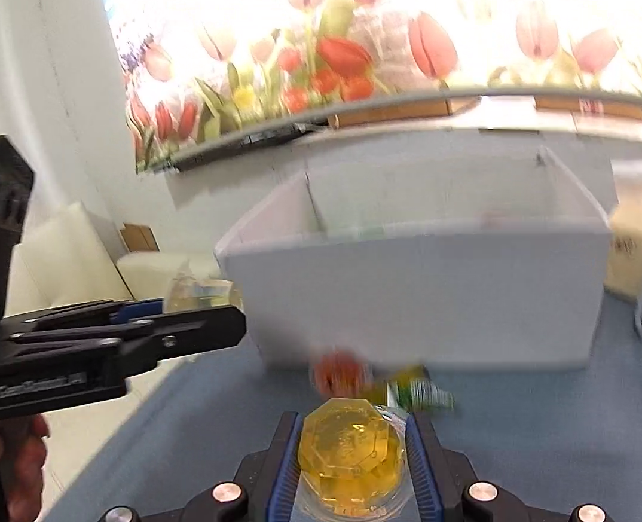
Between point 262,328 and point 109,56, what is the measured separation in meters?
1.018

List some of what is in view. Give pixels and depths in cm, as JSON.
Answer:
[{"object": "blurred orange-red snack", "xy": [338, 372], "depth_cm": 26.3}, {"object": "white rectangular storage box", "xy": [418, 298], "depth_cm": 24.3}, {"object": "amber-yellow faceted jelly cup", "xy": [352, 453], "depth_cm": 10.0}, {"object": "green-and-yellow wrapper", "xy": [418, 390], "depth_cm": 21.9}]

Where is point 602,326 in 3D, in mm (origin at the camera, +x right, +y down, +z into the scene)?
(247, 46, 250)

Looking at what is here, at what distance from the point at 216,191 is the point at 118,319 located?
70.9 cm

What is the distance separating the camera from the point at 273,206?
378 millimetres

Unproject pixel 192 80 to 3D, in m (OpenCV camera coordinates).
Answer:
(-0.254, -0.365, 0.635)

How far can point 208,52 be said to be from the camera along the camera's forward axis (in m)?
0.583

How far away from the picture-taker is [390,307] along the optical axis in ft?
0.834

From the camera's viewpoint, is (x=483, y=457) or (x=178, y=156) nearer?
(x=483, y=457)

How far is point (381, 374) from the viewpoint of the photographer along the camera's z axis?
281 mm

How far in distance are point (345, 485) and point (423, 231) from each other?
0.159 m

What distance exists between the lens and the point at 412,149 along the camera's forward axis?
537 mm

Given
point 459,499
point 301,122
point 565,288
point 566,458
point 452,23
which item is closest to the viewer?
point 459,499

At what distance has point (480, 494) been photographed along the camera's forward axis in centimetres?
6.1

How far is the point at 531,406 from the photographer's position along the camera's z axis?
21.1 cm

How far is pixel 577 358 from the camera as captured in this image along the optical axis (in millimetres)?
223

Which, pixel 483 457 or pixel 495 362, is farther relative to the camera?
pixel 495 362

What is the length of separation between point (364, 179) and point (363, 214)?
1.79 inches
